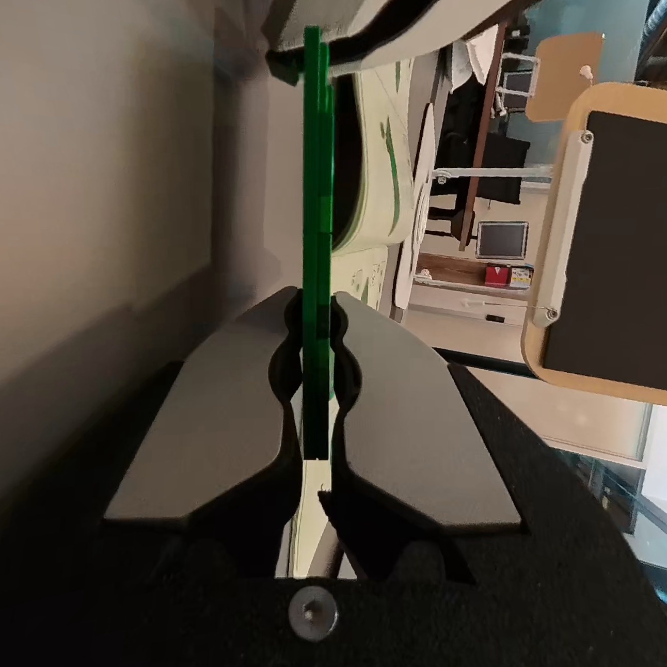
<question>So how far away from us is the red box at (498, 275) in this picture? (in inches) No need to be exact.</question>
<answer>94 in</answer>
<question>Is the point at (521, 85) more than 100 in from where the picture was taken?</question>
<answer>no</answer>
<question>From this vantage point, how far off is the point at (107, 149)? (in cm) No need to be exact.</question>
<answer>7 cm</answer>
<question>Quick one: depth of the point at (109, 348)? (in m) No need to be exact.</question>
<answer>0.08 m</answer>
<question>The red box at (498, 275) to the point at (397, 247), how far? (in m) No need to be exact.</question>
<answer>2.16 m</answer>
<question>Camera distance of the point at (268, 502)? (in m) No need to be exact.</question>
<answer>0.07 m</answer>
